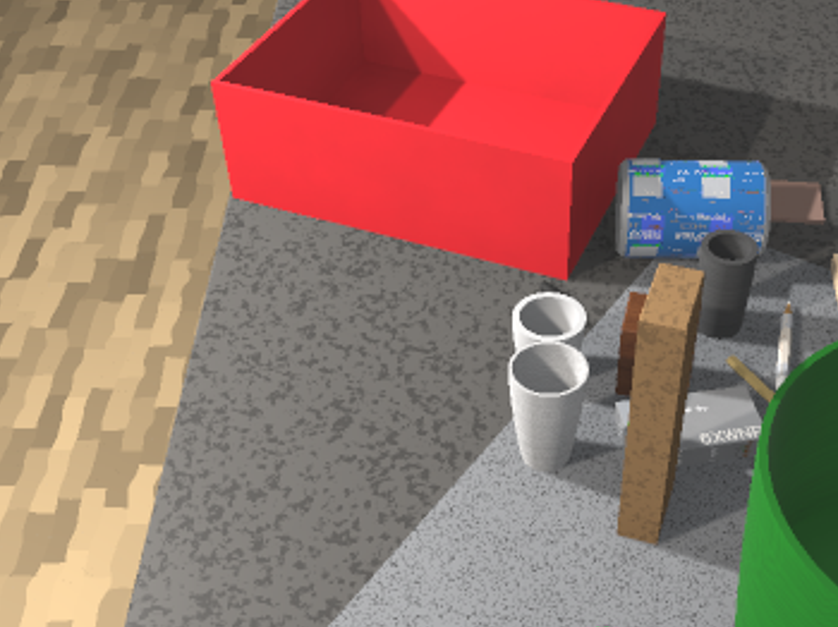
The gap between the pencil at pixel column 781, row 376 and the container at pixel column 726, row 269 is 28 mm.
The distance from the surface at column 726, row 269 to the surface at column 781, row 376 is 84 mm.
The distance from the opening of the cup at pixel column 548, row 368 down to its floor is 70 mm.
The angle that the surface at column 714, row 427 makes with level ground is 0°.
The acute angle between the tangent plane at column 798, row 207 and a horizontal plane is 1°.
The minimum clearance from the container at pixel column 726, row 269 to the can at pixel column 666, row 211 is 33 mm.
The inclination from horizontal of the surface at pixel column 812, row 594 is 90°.
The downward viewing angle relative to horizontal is 41°.
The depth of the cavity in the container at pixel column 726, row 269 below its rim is 68 mm.
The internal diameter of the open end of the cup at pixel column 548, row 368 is 45 mm.
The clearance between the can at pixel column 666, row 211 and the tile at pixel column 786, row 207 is 19 mm.
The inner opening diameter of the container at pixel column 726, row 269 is 30 mm.
